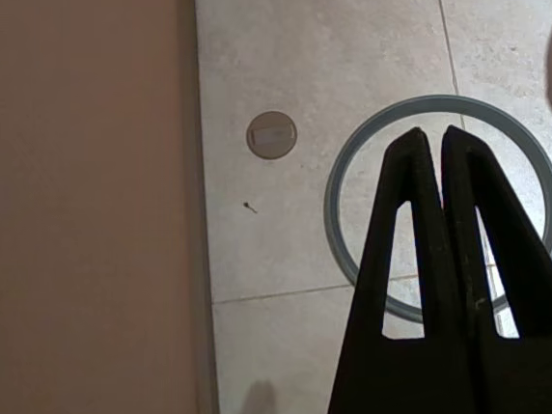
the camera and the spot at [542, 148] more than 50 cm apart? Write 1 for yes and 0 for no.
1
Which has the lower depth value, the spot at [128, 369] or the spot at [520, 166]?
the spot at [128, 369]
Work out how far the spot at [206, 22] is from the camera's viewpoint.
79.9 cm
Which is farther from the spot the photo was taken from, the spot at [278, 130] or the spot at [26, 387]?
the spot at [278, 130]
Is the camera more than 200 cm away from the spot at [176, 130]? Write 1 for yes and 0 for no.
0
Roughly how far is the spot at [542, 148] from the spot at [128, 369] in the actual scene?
48.5 cm
